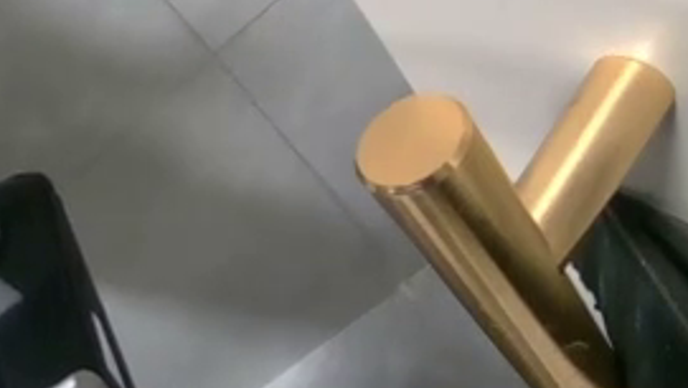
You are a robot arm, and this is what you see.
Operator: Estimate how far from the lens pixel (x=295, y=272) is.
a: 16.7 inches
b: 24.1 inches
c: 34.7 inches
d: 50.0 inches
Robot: c
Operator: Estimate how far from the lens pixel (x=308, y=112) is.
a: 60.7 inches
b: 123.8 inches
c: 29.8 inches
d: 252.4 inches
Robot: c
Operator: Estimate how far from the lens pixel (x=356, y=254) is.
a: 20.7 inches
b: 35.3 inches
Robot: b
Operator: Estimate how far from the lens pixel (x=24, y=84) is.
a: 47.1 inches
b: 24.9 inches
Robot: b
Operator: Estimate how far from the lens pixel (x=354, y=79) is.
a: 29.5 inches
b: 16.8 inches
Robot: a
